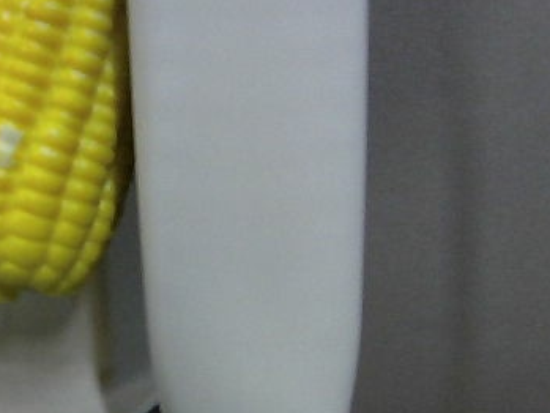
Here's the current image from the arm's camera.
- How far does the camera sit from the point at (2, 35)? Tell me briefly.
- Depth: 14.1cm.
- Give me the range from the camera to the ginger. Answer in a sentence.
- I can't spot any ginger.
- How far away does the point at (347, 131) sit from the point where this was shot? Tell me briefly.
- 11.2cm from the camera.
- Give a pixel on the corn, and its distance along the optical axis in cm.
- (21, 109), 14.2cm
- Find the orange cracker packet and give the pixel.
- I can't answer that: there isn't an orange cracker packet in the photo.
